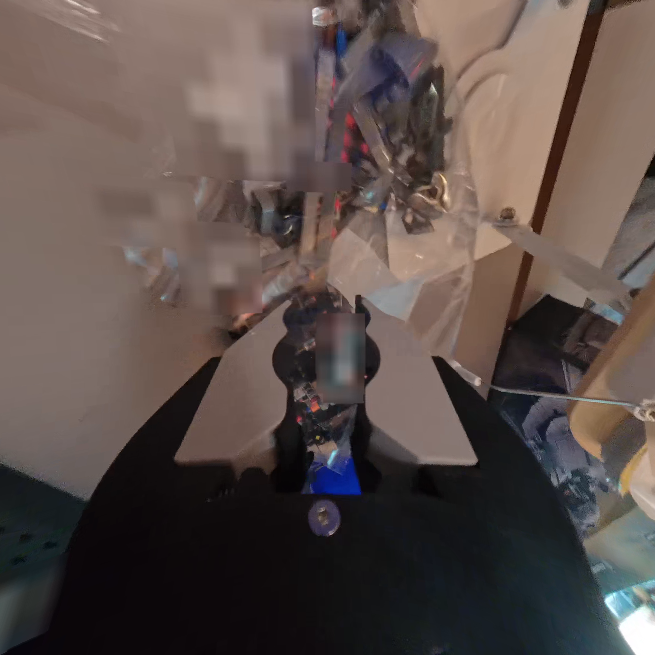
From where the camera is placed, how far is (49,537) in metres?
0.22

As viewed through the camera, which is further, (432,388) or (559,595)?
(432,388)

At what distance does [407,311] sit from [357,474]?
22.1cm

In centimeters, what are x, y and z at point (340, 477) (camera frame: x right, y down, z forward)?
(1.6, 18.7, 34.2)

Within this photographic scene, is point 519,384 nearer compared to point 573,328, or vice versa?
point 573,328

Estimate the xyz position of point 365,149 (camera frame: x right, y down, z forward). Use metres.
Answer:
(0.022, -0.105, 0.162)

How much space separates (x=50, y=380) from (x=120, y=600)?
206 millimetres

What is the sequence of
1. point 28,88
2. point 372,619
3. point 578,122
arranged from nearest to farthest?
point 372,619, point 28,88, point 578,122

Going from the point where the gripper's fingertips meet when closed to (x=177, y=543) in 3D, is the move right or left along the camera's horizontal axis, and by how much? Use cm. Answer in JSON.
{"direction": "left", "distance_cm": 2.5}

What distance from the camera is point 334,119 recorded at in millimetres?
147

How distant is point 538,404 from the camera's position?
394 millimetres

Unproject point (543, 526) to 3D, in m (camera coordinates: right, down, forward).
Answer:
(0.041, 0.038, 0.052)

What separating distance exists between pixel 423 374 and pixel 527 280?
0.35m

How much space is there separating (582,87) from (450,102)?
0.481 ft

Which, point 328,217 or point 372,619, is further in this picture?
point 328,217

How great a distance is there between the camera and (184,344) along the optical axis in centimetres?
20.5

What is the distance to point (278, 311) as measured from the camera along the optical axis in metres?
0.12

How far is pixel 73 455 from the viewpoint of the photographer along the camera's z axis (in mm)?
215

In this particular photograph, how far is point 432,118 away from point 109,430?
1.031ft

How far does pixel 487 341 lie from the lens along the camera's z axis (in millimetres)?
386

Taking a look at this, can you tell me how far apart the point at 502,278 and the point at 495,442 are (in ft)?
1.03

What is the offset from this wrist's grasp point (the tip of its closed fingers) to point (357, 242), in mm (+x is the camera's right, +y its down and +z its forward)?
(21, -47, 47)

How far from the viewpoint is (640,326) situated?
0.12 meters

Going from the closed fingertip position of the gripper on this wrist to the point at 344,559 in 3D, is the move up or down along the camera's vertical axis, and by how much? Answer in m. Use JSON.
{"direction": "down", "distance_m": 0.052}

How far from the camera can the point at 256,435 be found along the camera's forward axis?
6.7 cm

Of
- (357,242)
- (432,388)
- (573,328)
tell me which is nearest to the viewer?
(432,388)

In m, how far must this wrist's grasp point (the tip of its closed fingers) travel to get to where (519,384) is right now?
0.40
